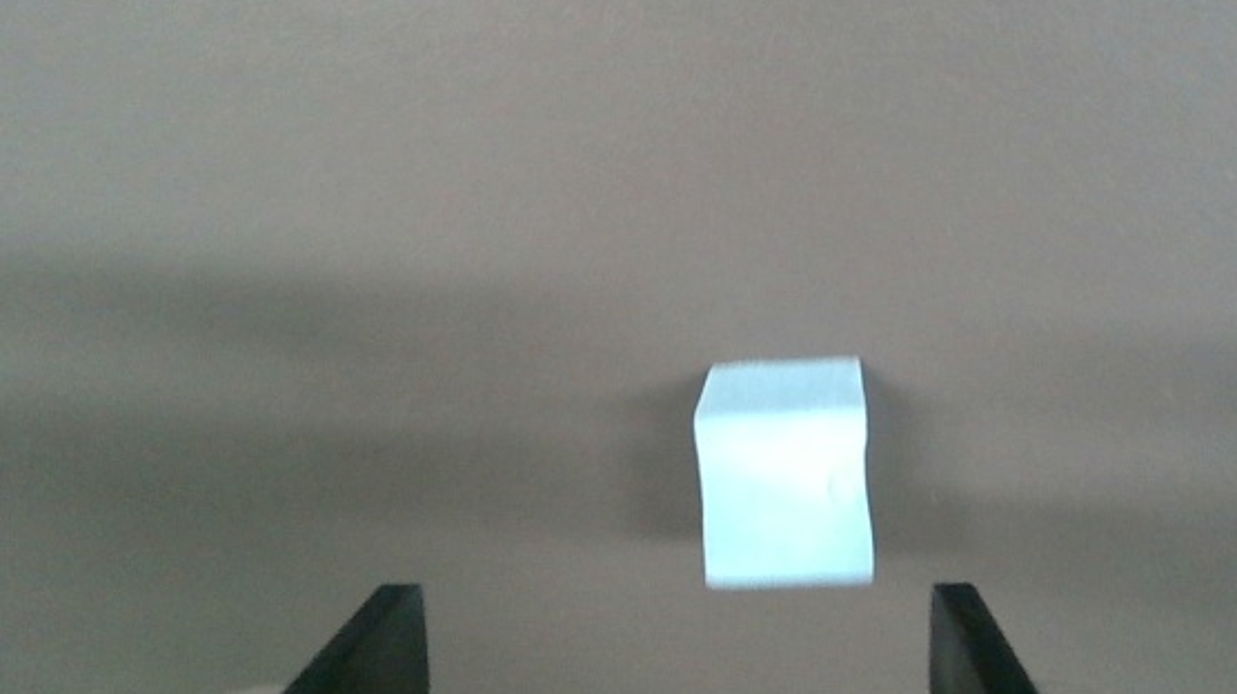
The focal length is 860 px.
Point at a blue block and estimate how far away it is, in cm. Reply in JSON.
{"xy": [779, 428], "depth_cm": 28.4}
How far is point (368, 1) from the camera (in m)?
0.321
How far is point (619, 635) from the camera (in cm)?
37.2
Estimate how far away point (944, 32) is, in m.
0.306
